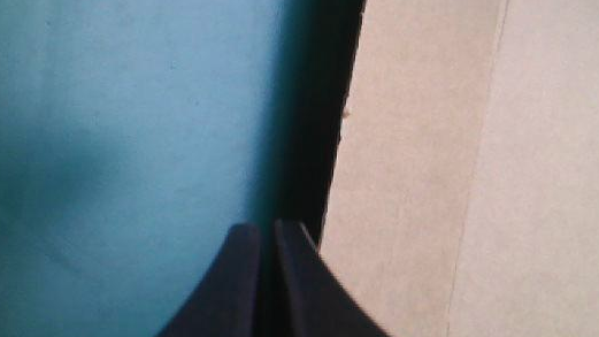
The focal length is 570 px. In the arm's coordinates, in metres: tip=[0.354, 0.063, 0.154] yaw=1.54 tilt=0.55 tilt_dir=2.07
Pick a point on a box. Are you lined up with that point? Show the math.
Box: at (496, 214)
Spot straight below the gripper: (149, 190)
Error right in the picture: about 0.169 m
Error up in the picture: about -0.034 m
Picture right, in the arm's axes = (cos(yaw), sin(yaw)) = (cos(1.54), sin(1.54)) = (0.031, 1.000)
Picture up, in the arm's axes = (-sin(yaw), cos(yaw)) = (-1.000, 0.031)
Move = error right * picture right + error up * picture up = 0.169 * (0.031, 1.000) + (-0.034) * (-1.000, 0.031) = (0.039, 0.168) m
Goal = tip + move = (0.354, 0.063) + (0.039, 0.168) = (0.393, 0.231) m
Distance to move = sqrt(0.039^2 + 0.168^2) = 0.172 m
Lined up (within 0.02 m)? 0.172 >= 0.02, so no
